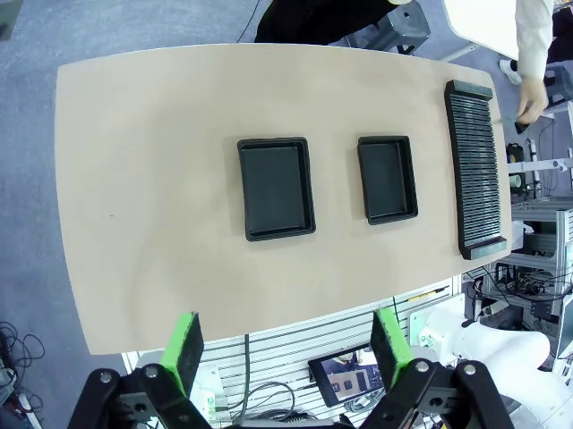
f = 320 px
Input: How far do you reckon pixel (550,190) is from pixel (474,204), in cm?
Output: Pixel (474,204) lies at a distance from pixel (550,190) of about 235.9 centimeters.
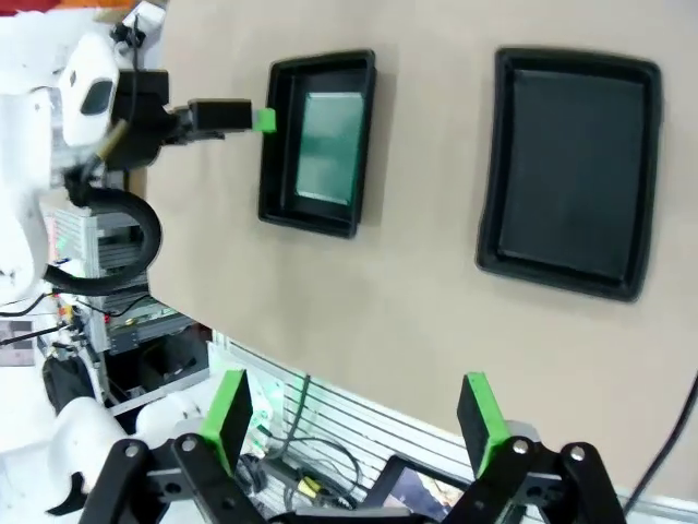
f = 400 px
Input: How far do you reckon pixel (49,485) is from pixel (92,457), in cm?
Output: Pixel (92,457) lies at a distance from pixel (49,485) of about 9.3 centimeters.
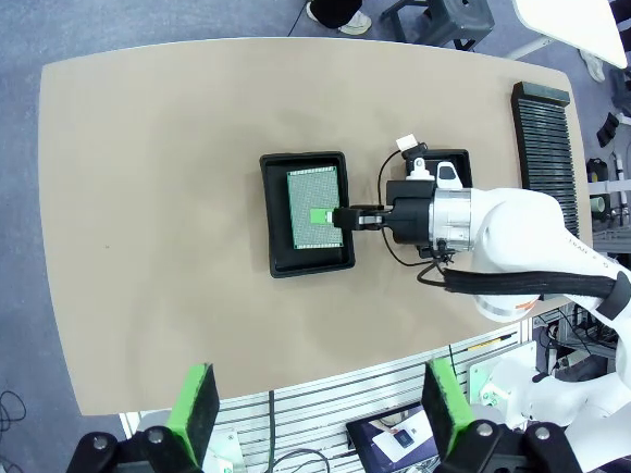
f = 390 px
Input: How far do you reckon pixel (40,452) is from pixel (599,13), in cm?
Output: Pixel (599,13) lies at a distance from pixel (40,452) of about 278.1 centimeters.
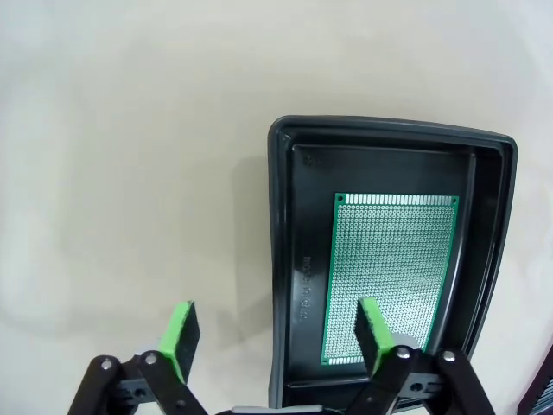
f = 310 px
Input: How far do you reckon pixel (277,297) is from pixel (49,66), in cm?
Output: Pixel (49,66) lies at a distance from pixel (277,297) of about 19.6 centimeters.
